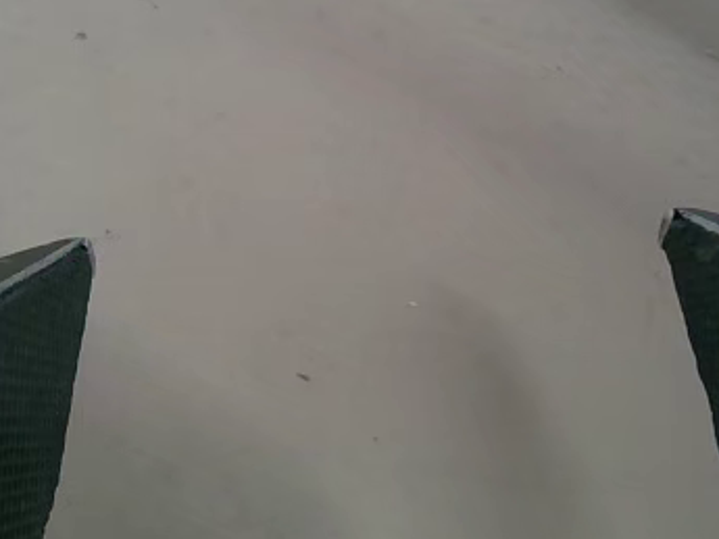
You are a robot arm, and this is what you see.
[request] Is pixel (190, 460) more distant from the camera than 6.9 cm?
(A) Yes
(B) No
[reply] A
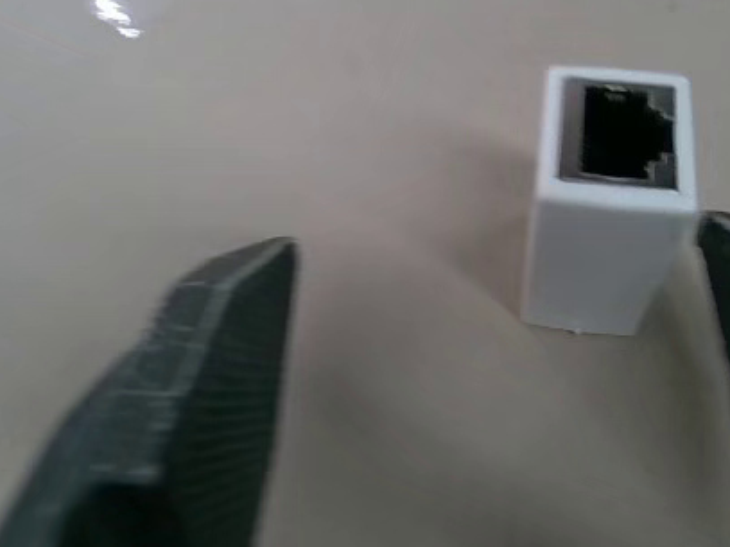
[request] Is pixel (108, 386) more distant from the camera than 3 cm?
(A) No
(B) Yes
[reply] B
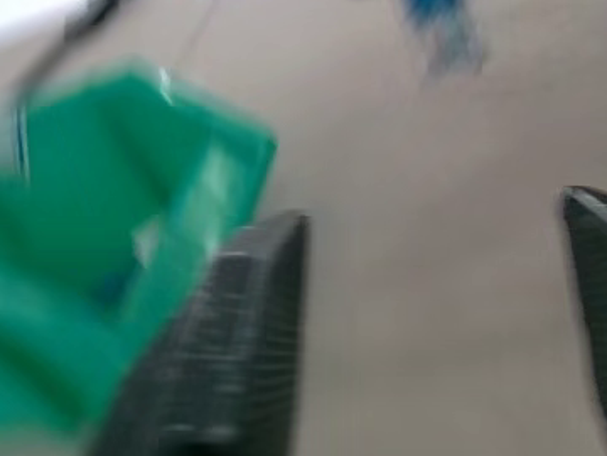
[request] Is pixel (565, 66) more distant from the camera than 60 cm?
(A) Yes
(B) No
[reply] B
